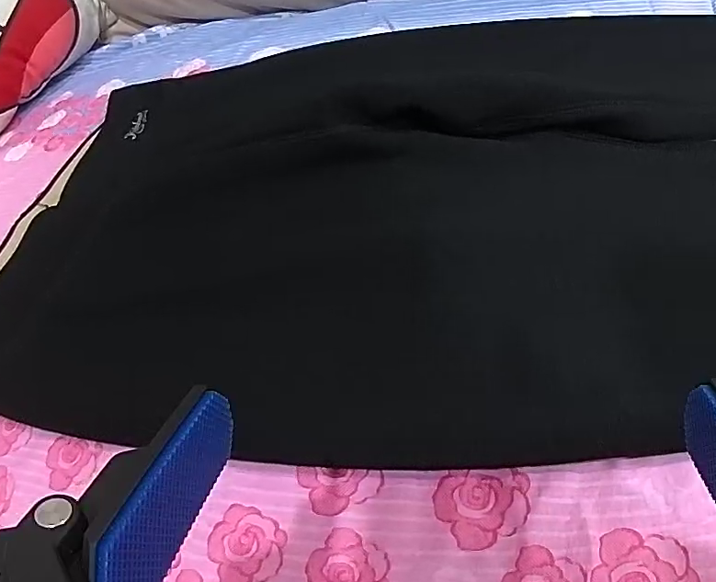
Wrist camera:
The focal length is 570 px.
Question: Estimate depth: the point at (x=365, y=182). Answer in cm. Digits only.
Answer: 31.1

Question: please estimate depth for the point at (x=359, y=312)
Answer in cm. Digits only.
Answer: 26.2

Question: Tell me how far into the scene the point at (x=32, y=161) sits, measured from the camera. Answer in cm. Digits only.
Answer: 50.1

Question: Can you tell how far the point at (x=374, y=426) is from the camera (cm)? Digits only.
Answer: 22.7

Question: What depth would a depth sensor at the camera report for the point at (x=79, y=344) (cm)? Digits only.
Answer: 29.4

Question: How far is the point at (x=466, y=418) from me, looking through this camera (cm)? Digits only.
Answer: 21.8

